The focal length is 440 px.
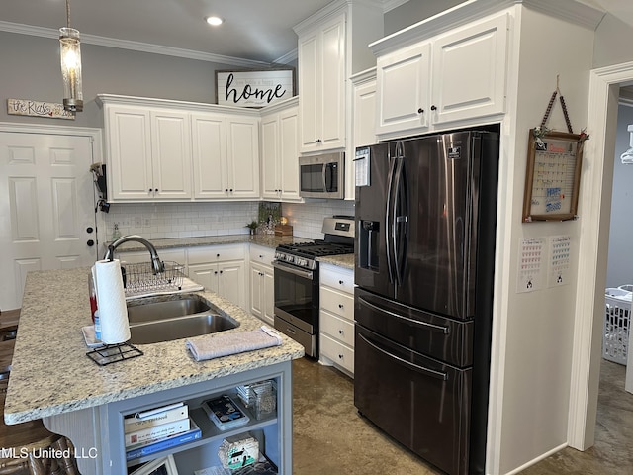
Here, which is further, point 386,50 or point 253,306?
point 253,306

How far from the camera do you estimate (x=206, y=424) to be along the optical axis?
5.08 feet

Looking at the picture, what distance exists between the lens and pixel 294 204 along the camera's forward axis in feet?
17.2

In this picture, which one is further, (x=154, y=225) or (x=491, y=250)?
(x=154, y=225)

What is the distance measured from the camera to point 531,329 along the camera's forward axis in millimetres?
2264

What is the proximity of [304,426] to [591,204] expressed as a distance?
2.12m

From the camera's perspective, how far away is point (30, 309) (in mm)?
2104

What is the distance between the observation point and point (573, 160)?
2.32 metres

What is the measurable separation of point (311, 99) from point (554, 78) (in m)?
2.27

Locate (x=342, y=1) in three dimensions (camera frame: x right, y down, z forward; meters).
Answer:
(0.21, -1.86, 3.51)

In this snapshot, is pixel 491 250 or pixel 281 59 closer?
pixel 491 250

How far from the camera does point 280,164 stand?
4727mm

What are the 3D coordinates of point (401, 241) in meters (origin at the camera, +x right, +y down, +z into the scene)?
(0.46, 0.02, 2.44)

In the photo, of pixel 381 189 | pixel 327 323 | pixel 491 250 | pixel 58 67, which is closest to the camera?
pixel 491 250

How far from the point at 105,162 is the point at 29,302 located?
2.58 metres

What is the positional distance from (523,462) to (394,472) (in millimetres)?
688

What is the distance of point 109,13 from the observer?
12.5 ft

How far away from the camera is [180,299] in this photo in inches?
92.4

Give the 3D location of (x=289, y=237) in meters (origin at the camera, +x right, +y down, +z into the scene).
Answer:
(-0.31, 0.01, 5.05)

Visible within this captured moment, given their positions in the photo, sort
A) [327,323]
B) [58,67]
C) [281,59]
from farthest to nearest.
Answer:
[281,59]
[58,67]
[327,323]

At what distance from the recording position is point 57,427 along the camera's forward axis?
5.16ft

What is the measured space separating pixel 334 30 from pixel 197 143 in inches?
75.6

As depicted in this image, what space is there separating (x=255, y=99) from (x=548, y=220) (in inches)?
144
